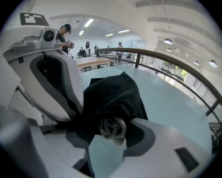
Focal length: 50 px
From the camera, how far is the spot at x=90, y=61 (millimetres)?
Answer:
About 986mm.
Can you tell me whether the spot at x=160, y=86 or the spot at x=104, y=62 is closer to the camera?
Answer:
The spot at x=160, y=86.
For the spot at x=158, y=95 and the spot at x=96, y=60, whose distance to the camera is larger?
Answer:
The spot at x=96, y=60.
